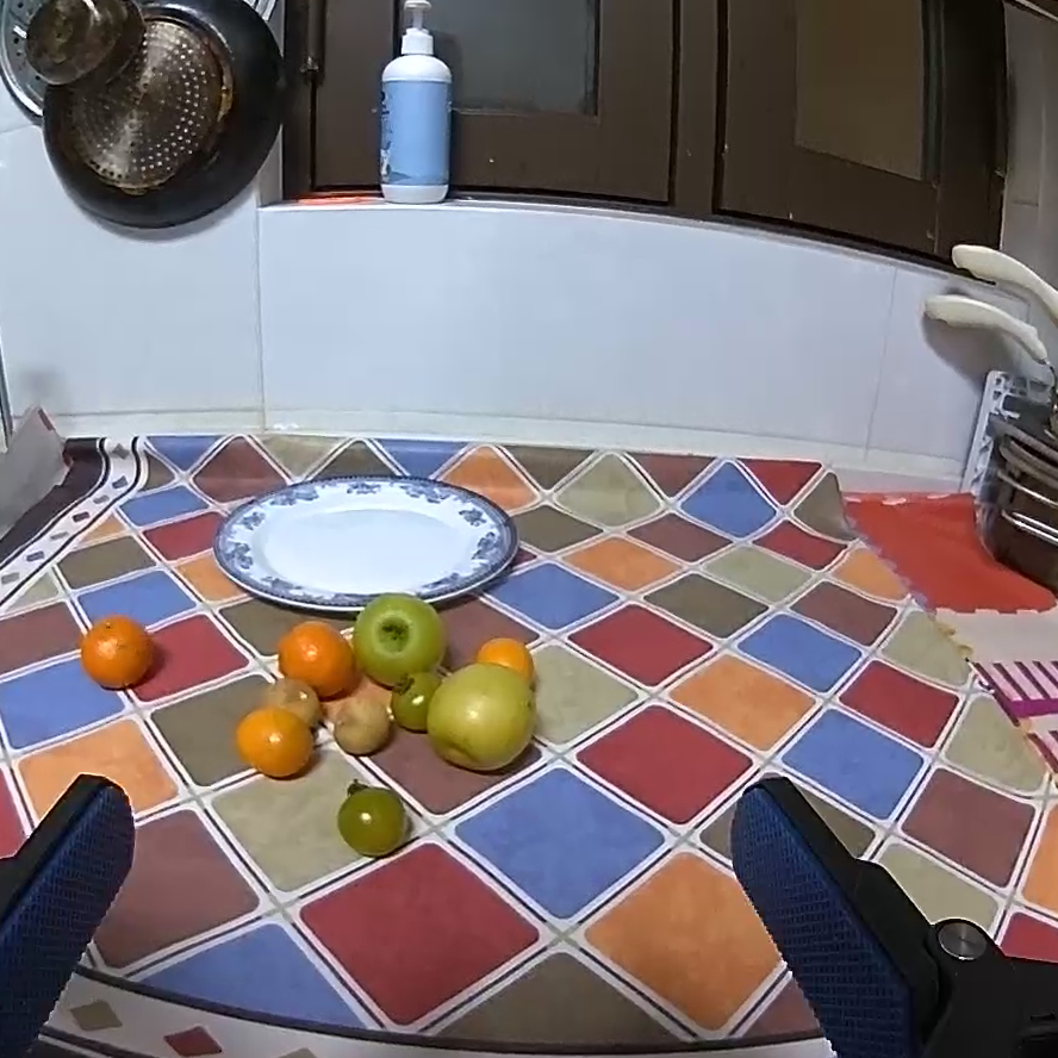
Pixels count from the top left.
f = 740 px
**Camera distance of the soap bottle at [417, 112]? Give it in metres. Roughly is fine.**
approx. 0.53 metres

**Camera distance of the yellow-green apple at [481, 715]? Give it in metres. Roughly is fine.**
approx. 0.32 metres

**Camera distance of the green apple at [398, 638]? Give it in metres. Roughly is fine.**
approx. 0.38 metres

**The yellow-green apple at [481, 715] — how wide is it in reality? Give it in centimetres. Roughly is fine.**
approx. 5 centimetres

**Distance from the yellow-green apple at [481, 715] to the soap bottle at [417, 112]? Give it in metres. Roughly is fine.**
approx. 0.49 metres

